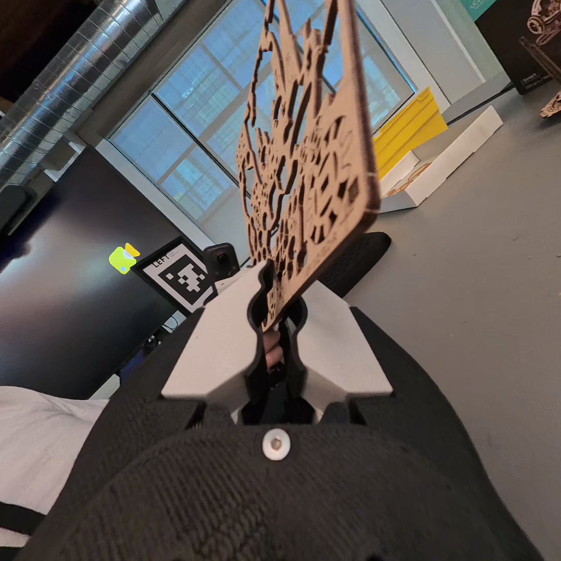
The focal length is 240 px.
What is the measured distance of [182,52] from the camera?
8.524ft

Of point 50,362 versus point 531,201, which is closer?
point 531,201

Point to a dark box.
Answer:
[522,45]

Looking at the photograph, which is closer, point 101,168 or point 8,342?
point 101,168

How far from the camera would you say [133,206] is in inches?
54.35

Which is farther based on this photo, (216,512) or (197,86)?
(197,86)

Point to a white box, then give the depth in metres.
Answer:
(440, 161), 0.342 metres

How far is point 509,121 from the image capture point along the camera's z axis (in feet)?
1.107

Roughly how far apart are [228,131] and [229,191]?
0.681 meters

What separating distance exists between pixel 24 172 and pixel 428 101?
3084mm

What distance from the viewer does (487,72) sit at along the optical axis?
96.63 inches

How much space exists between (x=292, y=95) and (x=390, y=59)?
3.878 m

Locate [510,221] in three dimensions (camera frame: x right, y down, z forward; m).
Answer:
(0.192, -0.050, 0.197)

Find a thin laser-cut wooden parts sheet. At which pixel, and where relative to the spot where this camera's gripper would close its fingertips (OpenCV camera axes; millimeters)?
(309,151), offset (12, -30, -74)

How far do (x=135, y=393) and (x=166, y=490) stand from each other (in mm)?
29

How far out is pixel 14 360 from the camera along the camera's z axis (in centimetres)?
151.2

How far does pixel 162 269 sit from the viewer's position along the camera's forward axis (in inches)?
31.87

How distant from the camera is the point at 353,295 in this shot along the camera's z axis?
0.302 meters

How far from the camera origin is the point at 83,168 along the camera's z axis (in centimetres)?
132.4

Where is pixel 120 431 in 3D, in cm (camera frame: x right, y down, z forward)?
(-3.8, 3.6, 5.6)
